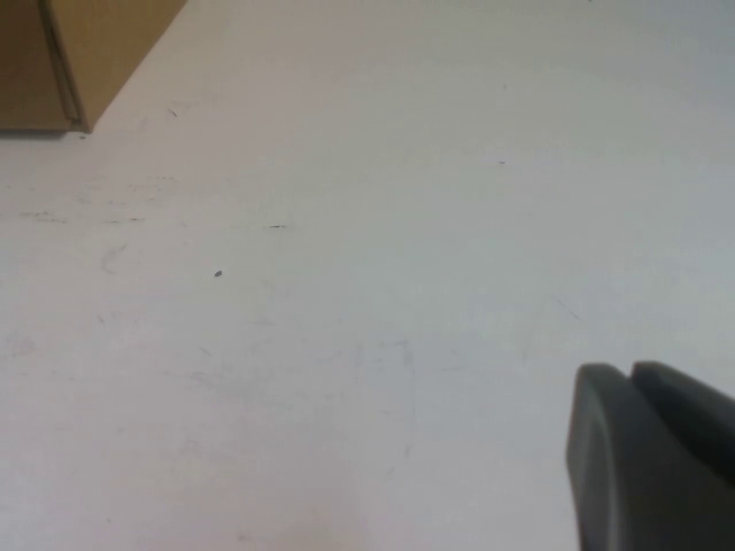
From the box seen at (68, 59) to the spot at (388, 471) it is 33.3 cm.
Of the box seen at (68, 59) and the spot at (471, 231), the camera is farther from the box seen at (68, 59).
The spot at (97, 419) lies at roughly 27.7 cm from the camera.
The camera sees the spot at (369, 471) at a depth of 25.8 cm.
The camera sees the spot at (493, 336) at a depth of 31.3 cm.
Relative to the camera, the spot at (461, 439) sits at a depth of 27.0 cm.
